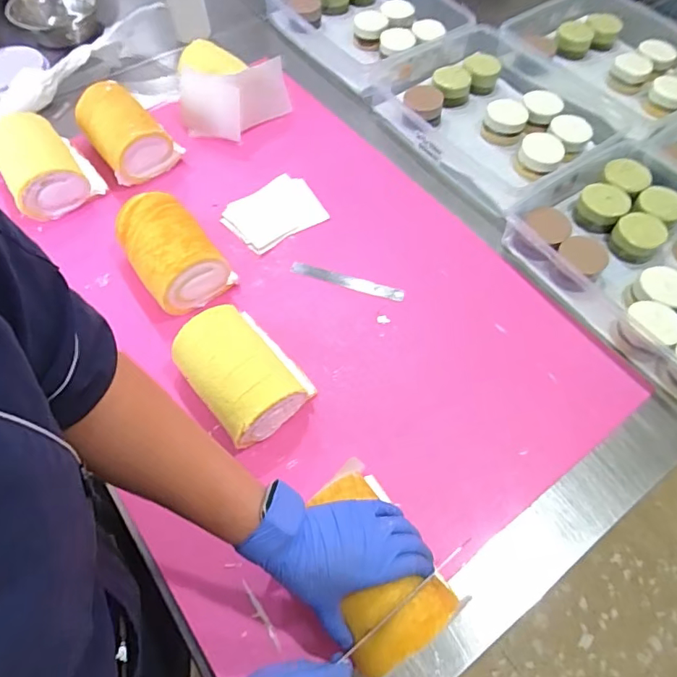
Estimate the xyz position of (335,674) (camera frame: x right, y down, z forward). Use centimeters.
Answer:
(-0.2, 27.1, 40.6)

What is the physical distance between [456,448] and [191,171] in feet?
1.940

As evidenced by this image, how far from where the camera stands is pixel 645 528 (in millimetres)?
1239

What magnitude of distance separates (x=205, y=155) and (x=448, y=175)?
1.319ft

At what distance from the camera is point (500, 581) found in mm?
528

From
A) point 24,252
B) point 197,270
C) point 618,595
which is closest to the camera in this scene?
point 24,252

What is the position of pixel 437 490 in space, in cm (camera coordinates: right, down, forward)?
(11.4, 17.5, 57.7)

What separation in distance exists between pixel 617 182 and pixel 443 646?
0.671m

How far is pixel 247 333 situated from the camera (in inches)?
23.84

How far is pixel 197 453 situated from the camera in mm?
398

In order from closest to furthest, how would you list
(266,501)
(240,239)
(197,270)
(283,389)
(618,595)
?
(266,501) < (283,389) < (197,270) < (240,239) < (618,595)

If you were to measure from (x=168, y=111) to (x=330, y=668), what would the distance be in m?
0.845

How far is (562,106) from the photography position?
833 mm

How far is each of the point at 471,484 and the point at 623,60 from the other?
2.696ft

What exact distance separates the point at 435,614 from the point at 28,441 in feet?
1.176

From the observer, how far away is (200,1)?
3.206ft

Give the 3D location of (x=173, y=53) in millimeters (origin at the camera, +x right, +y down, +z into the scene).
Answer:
(-315, -543, 960)

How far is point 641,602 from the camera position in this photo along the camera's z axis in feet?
3.742

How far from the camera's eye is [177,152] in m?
0.803

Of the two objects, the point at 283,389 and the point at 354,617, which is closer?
the point at 354,617

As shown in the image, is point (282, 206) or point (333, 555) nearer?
point (333, 555)

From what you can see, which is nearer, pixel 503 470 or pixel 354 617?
pixel 354 617

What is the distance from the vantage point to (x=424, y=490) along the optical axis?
22.71 inches
